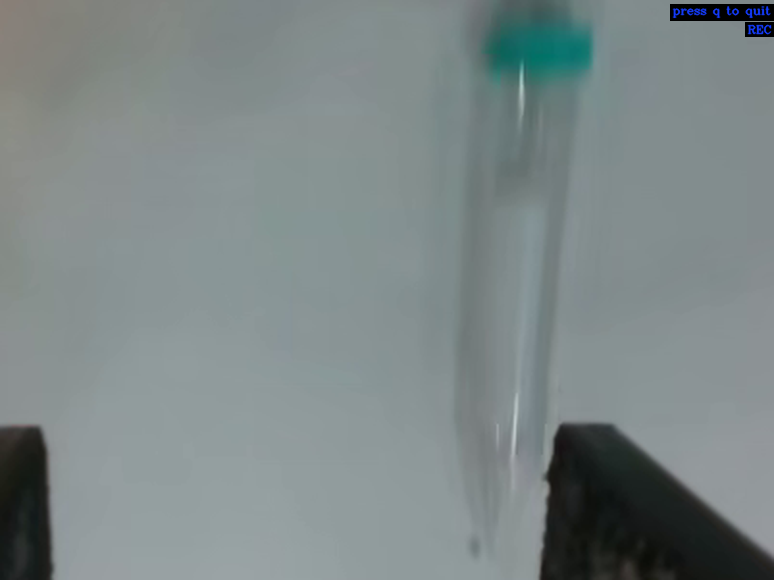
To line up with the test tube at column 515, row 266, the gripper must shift right.
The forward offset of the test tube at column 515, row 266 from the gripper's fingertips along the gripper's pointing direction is 127 mm.
